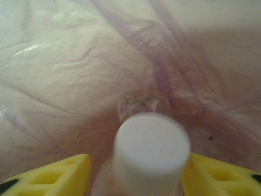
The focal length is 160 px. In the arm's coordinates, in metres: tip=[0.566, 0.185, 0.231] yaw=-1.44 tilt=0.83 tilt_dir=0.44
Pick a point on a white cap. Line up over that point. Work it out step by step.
White cap: at (152, 147)
Going straight down, the gripper lands at: (134, 160)
Error right in the image: about 0.015 m
Error up in the image: about 0.006 m
Image right, in the arm's axes = (cos(yaw), sin(yaw)) = (cos(-1.44), sin(-1.44)) = (0.130, -0.991)
Image up, in the arm's axes = (-sin(yaw), cos(yaw)) = (0.991, 0.130)
Move = error right * image right + error up * image up = 0.015 * (0.130, -0.991) + 0.006 * (0.991, 0.130) = (0.008, -0.014) m
Goal = tip + move = (0.566, 0.185) + (0.008, -0.014) = (0.574, 0.171) m
Length of the move = sqrt(0.008^2 + (-0.014)^2) = 0.016 m
Already lined up (within 0.02 m)? 0.016 < 0.02, so yes
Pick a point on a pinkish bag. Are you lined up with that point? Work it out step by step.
Pinkish bag: at (82, 61)
Going straight down, the gripper lands at: (134, 160)
Error right in the image: about -0.035 m
Error up in the image: about 0.068 m
Image right, in the arm's axes = (cos(yaw), sin(yaw)) = (cos(-1.44), sin(-1.44)) = (0.130, -0.991)
Image up, in the arm's axes = (-sin(yaw), cos(yaw)) = (0.991, 0.130)
Move = error right * image right + error up * image up = -0.035 * (0.130, -0.991) + 0.068 * (0.991, 0.130) = (0.063, 0.044) m
Goal = tip + move = (0.566, 0.185) + (0.063, 0.044) = (0.629, 0.229) m
Length of the move = sqrt(0.063^2 + 0.044^2) = 0.077 m
Lined up (within 0.02 m)? 0.077 >= 0.02, so no
